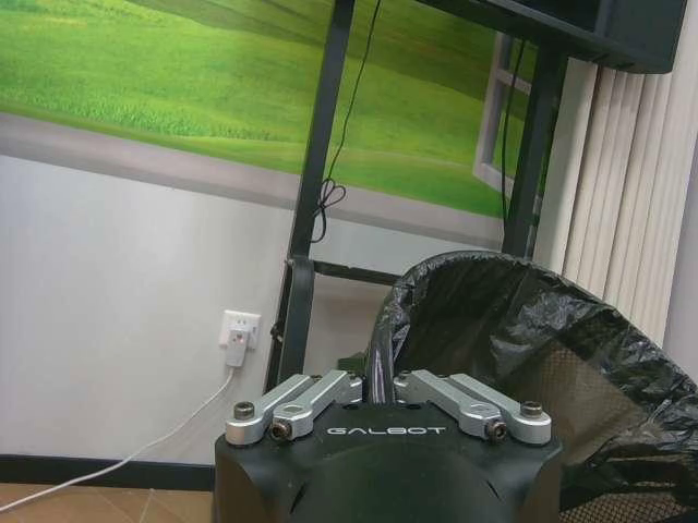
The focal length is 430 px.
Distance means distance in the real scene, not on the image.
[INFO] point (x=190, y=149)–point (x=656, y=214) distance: 116 cm
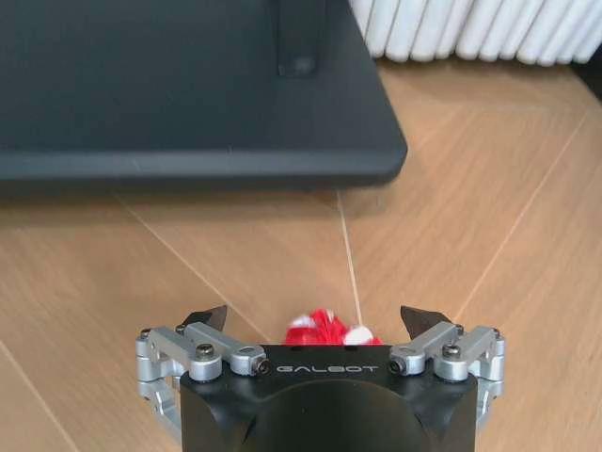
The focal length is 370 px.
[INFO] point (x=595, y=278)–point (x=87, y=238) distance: 50 cm
